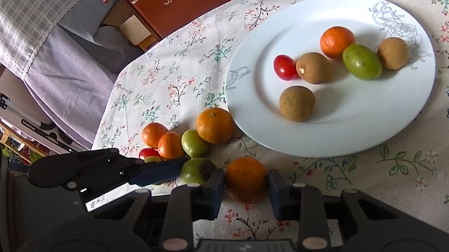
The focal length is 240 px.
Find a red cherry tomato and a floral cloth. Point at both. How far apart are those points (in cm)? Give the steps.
Red cherry tomato: pixel (283, 65), depth ≈ 20.7 cm
Floral cloth: pixel (439, 171), depth ≈ 11.5 cm
Gap in the image plane ≈ 12.6 cm
Depth gap = 20.7 - 11.5 = 9.2 cm
Total distance = √(gap in the image plane² + depth gap²) = √(12.6² + 9.2²) = 15.6 cm
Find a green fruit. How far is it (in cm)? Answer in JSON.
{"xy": [362, 62], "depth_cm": 16.3}
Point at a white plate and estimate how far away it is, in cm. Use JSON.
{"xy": [355, 115], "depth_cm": 16.7}
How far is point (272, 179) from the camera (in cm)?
12.5
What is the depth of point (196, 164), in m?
0.20
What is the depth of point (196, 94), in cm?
28.0
